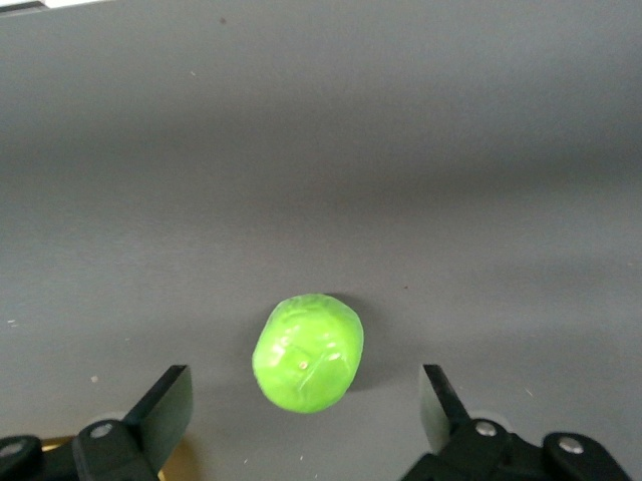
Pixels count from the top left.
the green apple at (x=308, y=351) measured width (mm): 62
